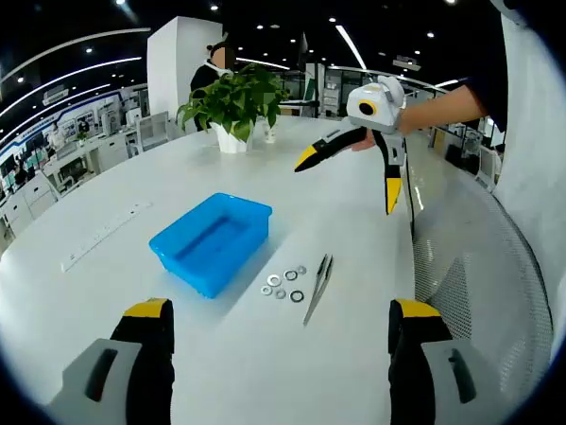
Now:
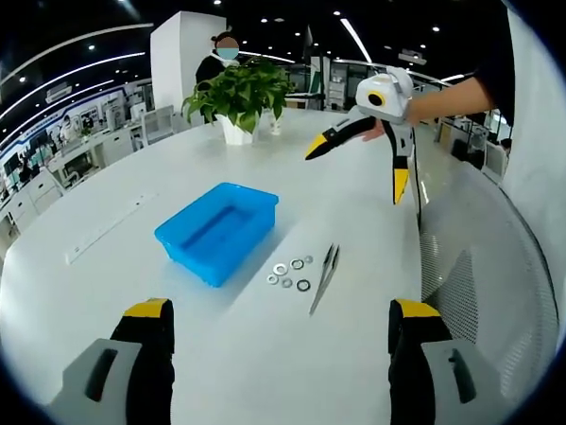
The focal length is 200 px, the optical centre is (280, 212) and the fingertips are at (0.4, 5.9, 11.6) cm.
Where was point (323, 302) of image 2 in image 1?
[317, 312]
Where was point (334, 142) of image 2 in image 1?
[324, 153]
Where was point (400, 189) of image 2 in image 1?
[392, 199]
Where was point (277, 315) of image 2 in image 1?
[271, 325]
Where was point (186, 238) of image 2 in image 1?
[180, 248]
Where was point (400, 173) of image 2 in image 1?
[392, 183]
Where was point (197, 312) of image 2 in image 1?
[193, 323]
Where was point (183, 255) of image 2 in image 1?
[178, 266]
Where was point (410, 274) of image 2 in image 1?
[403, 284]
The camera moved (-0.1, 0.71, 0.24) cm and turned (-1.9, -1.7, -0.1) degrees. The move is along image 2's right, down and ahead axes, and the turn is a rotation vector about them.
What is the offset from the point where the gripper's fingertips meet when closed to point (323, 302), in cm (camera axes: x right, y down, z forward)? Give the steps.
In image 1: (317, 312)
Lens distortion: too large to triangulate
Depth ≈ 22.1 cm
Right of the camera ≈ 5.3 cm
Down from the camera ≈ 10.8 cm
Offset = (right, down, depth) − fingertips = (5.3, 10.8, 22.1) − (0.4, 5.9, 11.6) = (4.9, 4.9, 10.5) cm
Would closing now pinch that exact spot? no
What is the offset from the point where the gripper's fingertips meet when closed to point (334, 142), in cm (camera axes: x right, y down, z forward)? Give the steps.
In image 1: (324, 153)
Lens distortion: small
With the camera's turn undone = (324, 153) rotated by (1.9, 1.7, 0.1) degrees = (331, 145)
Disparity in x = 331 − 334 = -3 px, too small to triangulate
Depth ≈ 30.2 cm
Right of the camera ≈ 8.7 cm
Down from the camera ≈ -11.4 cm
Offset = (right, down, depth) − fingertips = (8.7, -11.4, 30.2) − (0.4, 5.9, 11.6) = (8.3, -17.3, 18.6) cm
Would closing now pinch that exact spot? no
